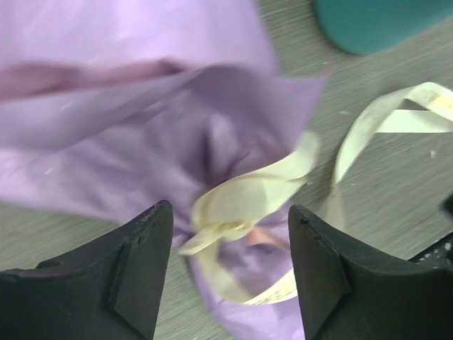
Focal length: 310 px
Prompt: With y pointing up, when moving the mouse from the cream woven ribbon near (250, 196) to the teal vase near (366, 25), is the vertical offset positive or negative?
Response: positive

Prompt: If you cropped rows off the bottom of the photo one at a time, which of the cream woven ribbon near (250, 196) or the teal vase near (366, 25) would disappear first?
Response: the cream woven ribbon

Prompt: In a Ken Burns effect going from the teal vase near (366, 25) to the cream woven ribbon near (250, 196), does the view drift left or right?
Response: left

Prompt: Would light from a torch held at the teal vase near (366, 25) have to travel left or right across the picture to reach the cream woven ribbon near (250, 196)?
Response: left

